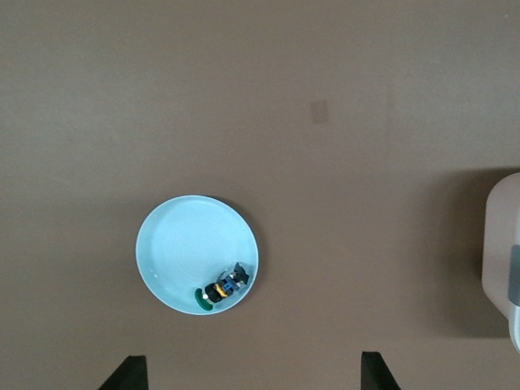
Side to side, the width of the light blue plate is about 7.2 inches.
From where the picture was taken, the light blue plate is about 21.6 inches away.
